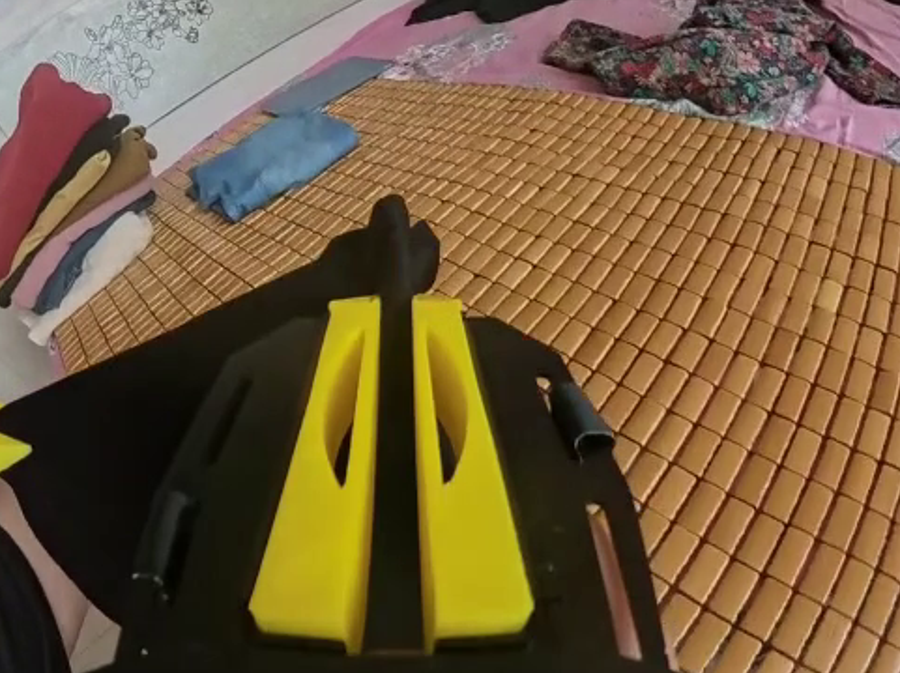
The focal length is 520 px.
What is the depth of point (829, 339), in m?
0.331
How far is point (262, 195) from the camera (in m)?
0.774
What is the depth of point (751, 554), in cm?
25.6
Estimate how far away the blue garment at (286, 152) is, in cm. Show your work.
True span ≈ 25.7 cm
Endpoints: (203, 203), (337, 121)
Apparent span = sqrt((337 - 203)^2 + (203 - 121)^2) = 157 px
Distance = focal length * true span / apparent span = 520 * 25.7 / 157 = 85.1 cm
